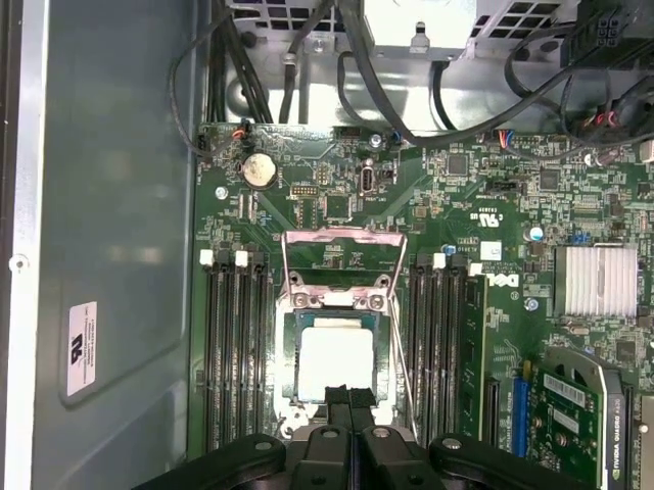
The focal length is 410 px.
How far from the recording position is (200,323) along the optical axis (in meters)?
0.253

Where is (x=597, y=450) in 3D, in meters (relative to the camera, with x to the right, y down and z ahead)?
(0.125, 0.093, 0.185)

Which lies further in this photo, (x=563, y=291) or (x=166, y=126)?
(x=563, y=291)

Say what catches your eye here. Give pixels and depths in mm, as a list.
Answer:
- graphics card (582, 409): 193 mm
- dark socket (287, 357): 252 mm
- cpu (336, 357): 245 mm

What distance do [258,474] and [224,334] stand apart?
16.1 centimetres

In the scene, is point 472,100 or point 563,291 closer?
point 563,291

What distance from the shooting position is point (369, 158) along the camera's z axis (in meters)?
0.244

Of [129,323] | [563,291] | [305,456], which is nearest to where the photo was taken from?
[305,456]

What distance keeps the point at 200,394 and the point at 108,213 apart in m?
0.142

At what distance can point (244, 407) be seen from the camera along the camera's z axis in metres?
0.252

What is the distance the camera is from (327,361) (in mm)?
246

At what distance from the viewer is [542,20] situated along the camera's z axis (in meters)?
0.241

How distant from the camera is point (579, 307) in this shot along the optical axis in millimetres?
247

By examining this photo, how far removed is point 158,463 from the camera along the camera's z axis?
22.4 cm

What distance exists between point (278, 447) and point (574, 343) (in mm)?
228

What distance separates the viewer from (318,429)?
0.118 metres

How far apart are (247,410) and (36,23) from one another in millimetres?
219

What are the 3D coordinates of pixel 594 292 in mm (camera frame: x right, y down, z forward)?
(166, 26, 248)
